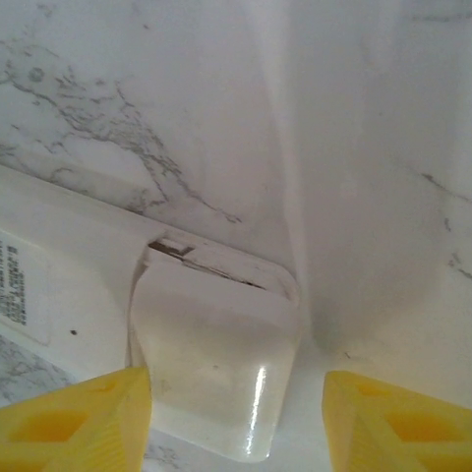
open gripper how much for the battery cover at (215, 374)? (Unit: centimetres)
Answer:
3.7 cm
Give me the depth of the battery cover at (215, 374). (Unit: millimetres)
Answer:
86 mm
